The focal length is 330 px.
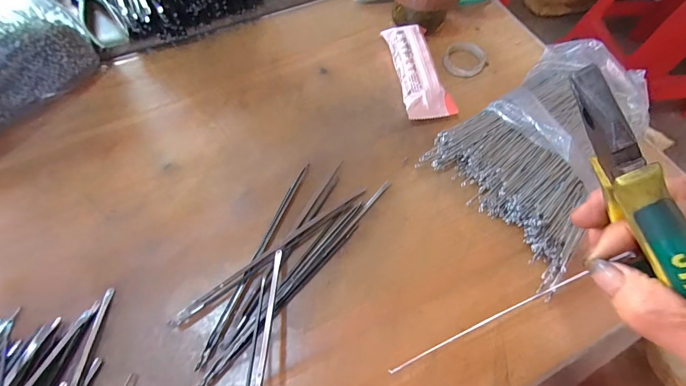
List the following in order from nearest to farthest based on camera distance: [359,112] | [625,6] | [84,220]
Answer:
[84,220], [359,112], [625,6]

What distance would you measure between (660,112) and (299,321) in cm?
151.9

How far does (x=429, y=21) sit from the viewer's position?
1.296 ft

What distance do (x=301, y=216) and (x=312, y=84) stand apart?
0.525 ft

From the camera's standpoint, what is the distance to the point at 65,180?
0.305 m

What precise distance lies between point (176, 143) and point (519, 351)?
1.166ft

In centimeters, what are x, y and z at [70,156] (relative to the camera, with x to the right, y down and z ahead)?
(-26.3, -3.5, 31.8)

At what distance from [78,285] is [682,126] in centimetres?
163.5

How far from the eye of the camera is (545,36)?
1440 millimetres

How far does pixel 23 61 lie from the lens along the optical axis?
0.309 m

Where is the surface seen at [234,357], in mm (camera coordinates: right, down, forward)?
(-79, 121, 242)

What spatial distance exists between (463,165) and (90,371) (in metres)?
0.339

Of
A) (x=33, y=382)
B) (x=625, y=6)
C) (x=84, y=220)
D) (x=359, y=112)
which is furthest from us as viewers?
(x=625, y=6)

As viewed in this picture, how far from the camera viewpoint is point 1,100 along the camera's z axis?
314 millimetres

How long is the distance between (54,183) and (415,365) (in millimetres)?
350

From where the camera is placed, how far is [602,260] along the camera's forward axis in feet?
0.540

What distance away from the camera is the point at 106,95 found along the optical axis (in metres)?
0.358

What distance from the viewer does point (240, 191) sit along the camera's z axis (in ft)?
1.009

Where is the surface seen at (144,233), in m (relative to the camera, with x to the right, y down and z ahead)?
(-0.170, 0.034, 0.284)

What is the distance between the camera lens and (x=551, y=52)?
0.359m

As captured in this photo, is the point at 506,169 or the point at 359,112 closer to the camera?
the point at 506,169

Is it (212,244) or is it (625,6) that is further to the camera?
(625,6)

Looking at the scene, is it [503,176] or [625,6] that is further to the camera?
[625,6]
